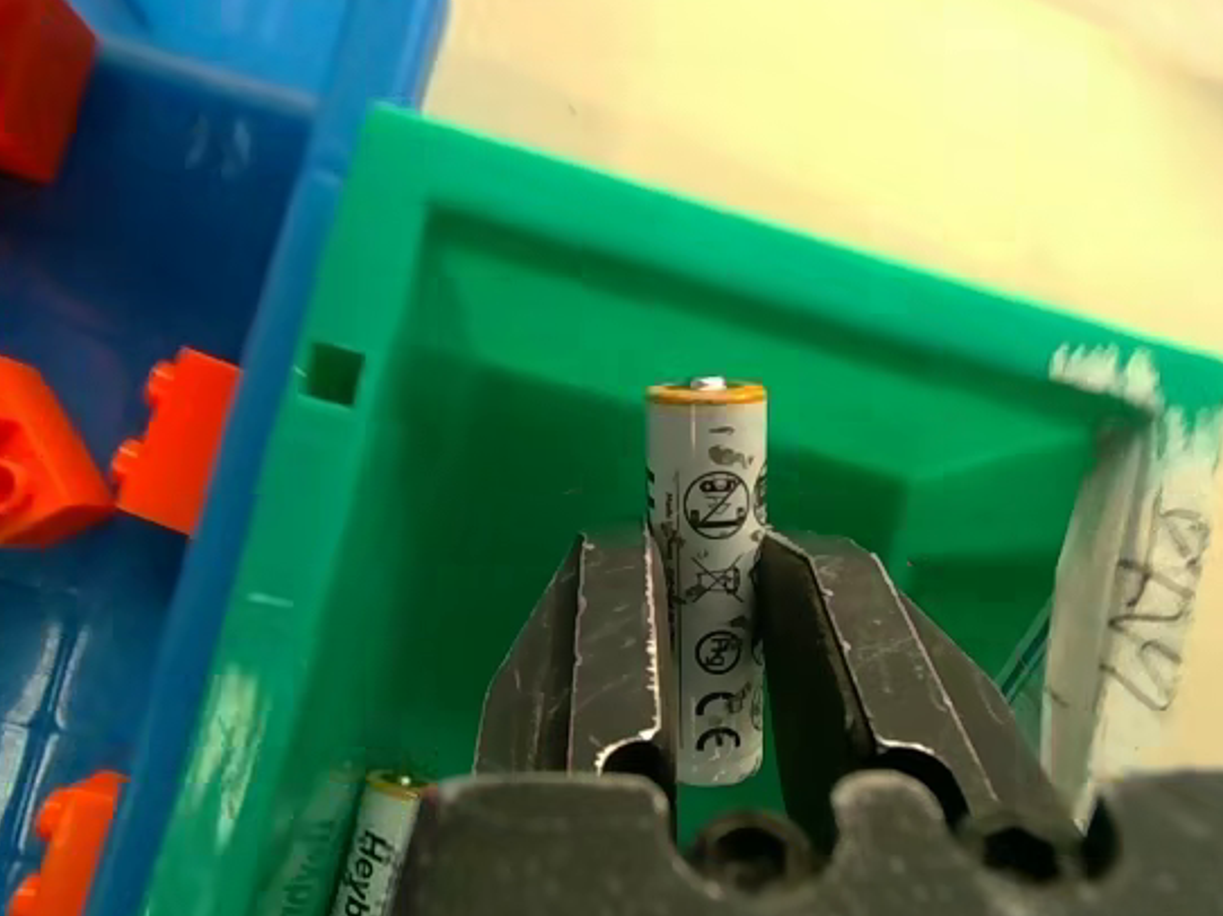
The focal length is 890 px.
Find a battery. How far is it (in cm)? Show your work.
Pixel: (707, 423)
Edges: (706, 377), (706, 784)
Apparent size = 784 − 377 = 407 px
Physical size ≈ 5.0 cm
Depth = focal length × physical size / apparent size = 890 × 5.0 / 407 = 10.9 cm
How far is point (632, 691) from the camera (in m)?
0.067
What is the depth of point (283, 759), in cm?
10.0
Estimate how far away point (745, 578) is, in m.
0.105
